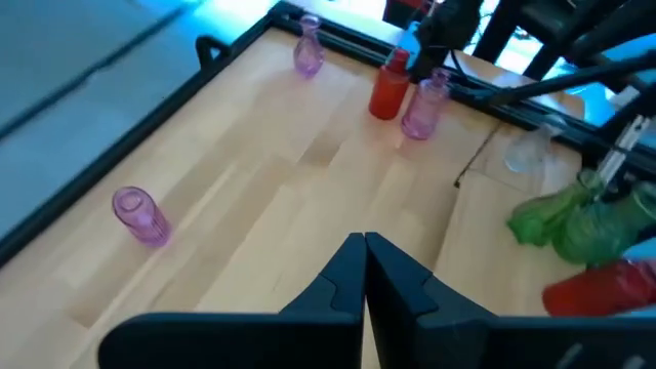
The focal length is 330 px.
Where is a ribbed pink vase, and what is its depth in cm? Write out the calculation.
Position in the image: (137, 211)
Endpoints: (118, 189), (165, 242)
Span in pixels = √((165 - 118)² + (242 - 189)²) = 71 px
True span ≈ 9.1 cm
Depth = focal length · true span / span in pixels = 330 · 9.1 / 71 = 42.3 cm
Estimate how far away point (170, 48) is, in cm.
193.5
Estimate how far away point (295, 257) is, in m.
0.47
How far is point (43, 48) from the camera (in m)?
1.82
